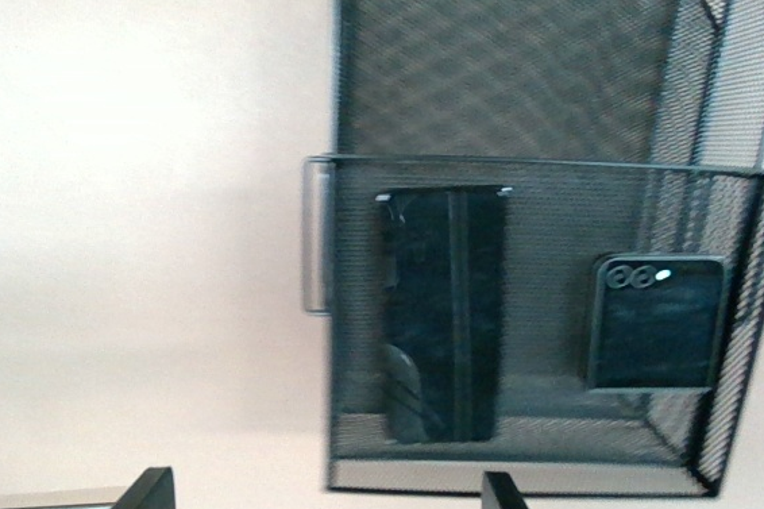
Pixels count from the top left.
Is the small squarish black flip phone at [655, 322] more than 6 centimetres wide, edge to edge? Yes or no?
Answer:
yes
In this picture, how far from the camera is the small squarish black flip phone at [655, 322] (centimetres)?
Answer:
30.8 centimetres
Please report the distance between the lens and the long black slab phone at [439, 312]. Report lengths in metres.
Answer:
0.303 metres
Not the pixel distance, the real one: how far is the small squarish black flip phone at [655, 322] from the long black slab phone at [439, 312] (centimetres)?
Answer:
13.0 centimetres
